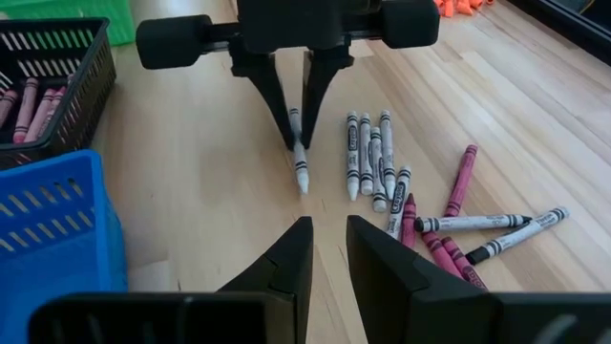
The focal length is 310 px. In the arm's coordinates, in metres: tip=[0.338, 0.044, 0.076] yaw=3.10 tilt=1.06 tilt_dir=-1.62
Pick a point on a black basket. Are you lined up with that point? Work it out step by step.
Black basket: pixel (53, 48)
Spot straight below the gripper: (319, 306)
Gap right in the picture ≈ -0.234 m
Gap up in the picture ≈ 0.205 m
Picture right, in the arm's axes = (cos(yaw), sin(yaw)) = (cos(3.10), sin(3.10)) = (-0.999, 0.042)
Picture up, in the arm's axes = (-sin(yaw), cos(yaw)) = (-0.042, -0.999)
Move = gap right · picture right + gap up · picture up = -0.234 · (-0.999, 0.042) + 0.205 · (-0.042, -0.999) = (0.225, -0.215) m
Goal = tip + move = (0.338, 0.044) + (0.225, -0.215) = (0.563, -0.171) m
Distance to move = √(0.225² + (-0.215)²) = 0.311 m
Lined up (within 0.02 m)? 0.311 ≥ 0.02, so no
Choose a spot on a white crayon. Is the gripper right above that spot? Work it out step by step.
White crayon: pixel (353, 119)
Spot straight below the gripper: (319, 306)
Gap right in the picture ≈ 0.033 m
Gap up in the picture ≈ 0.151 m
Picture right, in the arm's axes = (cos(yaw), sin(yaw)) = (cos(3.10), sin(3.10)) = (-0.999, 0.042)
Picture up, in the arm's axes = (-sin(yaw), cos(yaw)) = (-0.042, -0.999)
Move = gap right · picture right + gap up · picture up = 0.033 · (-0.999, 0.042) + 0.151 · (-0.042, -0.999) = (-0.039, -0.149) m
Goal = tip + move = (0.338, 0.044) + (-0.039, -0.149) = (0.299, -0.105) m
Distance to move = √((-0.039)² + (-0.149)²) = 0.154 m
Lined up (within 0.02 m)? 0.154 ≥ 0.02, so no
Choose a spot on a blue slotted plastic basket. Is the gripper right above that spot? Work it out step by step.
Blue slotted plastic basket: pixel (62, 252)
Spot straight below the gripper: (319, 306)
Gap right in the picture ≈ -0.158 m
Gap up in the picture ≈ 0.028 m
Picture right, in the arm's axes = (cos(yaw), sin(yaw)) = (cos(3.10), sin(3.10)) = (-0.999, 0.042)
Picture up, in the arm's axes = (-sin(yaw), cos(yaw)) = (-0.042, -0.999)
Move = gap right · picture right + gap up · picture up = -0.158 · (-0.999, 0.042) + 0.028 · (-0.042, -0.999) = (0.157, -0.035) m
Goal = tip + move = (0.338, 0.044) + (0.157, -0.035) = (0.495, 0.009) m
Distance to move = √(0.157² + (-0.035)²) = 0.161 m
Lined up (within 0.02 m)? 0.161 ≥ 0.02, so no
